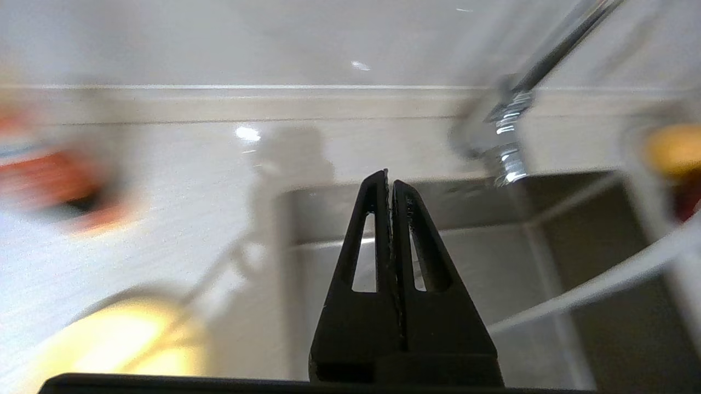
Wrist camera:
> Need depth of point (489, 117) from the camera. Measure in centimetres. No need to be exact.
40 cm
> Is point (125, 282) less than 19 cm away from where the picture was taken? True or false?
False
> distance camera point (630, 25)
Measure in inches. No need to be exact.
14 in
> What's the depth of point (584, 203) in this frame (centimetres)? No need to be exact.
56 cm
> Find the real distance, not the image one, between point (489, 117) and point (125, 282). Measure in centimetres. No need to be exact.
41 cm
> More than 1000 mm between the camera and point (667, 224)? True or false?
False
